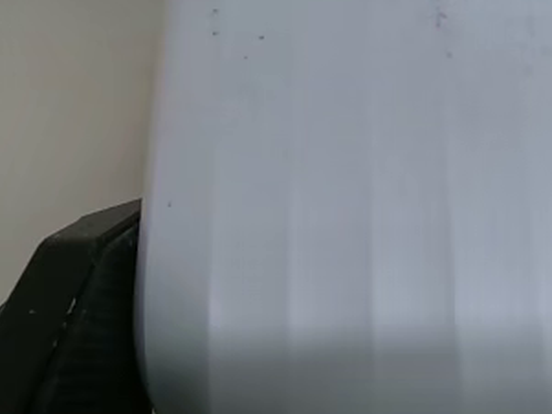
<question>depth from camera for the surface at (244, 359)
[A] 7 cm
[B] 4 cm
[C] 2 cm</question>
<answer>A</answer>
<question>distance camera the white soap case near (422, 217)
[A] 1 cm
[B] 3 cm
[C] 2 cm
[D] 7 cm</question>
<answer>D</answer>
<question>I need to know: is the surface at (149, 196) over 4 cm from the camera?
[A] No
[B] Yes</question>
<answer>B</answer>
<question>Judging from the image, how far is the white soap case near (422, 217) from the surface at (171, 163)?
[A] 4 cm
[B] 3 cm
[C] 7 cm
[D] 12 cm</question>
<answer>B</answer>
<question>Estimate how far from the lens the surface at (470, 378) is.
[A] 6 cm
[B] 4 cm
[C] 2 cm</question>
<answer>A</answer>
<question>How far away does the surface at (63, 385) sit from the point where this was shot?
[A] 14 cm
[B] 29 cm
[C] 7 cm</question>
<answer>C</answer>
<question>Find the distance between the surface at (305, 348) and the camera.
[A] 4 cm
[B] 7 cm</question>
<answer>B</answer>
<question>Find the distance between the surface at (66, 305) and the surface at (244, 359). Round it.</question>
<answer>2 cm</answer>
